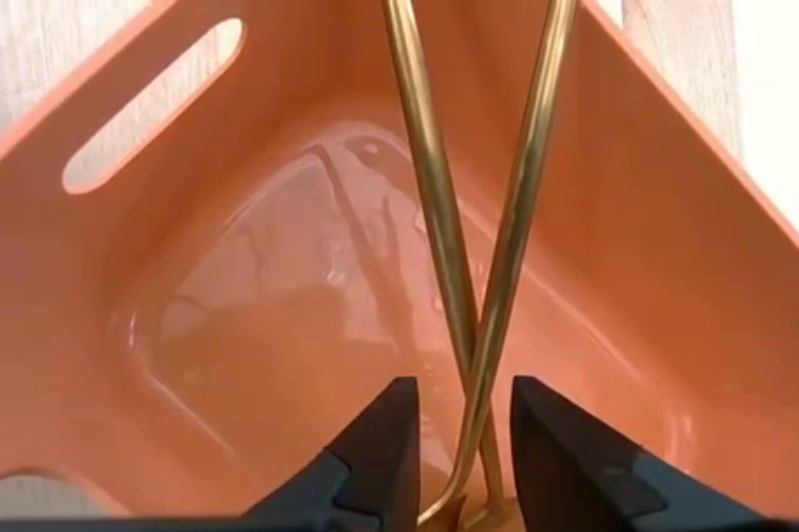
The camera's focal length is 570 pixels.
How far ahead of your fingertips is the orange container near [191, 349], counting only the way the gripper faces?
6 cm
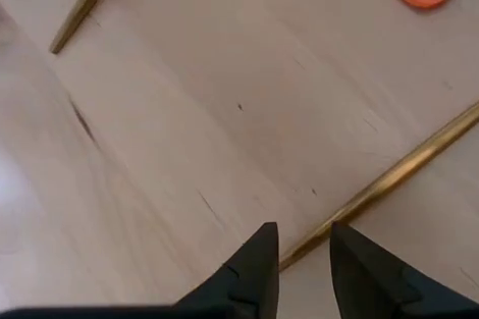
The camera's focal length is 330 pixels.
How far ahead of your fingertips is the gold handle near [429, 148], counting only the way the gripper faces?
2 cm
